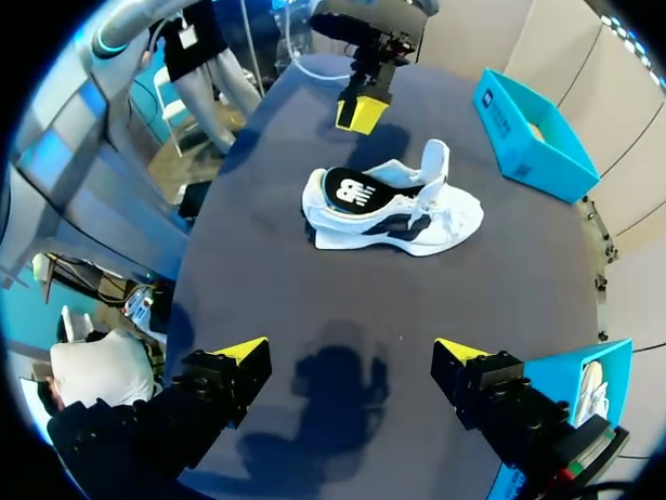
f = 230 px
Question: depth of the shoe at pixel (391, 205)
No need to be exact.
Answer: Around 26 centimetres

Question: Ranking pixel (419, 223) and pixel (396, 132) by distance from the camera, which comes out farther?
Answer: Pixel (396, 132)

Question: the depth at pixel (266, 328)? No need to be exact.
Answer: Around 32 centimetres

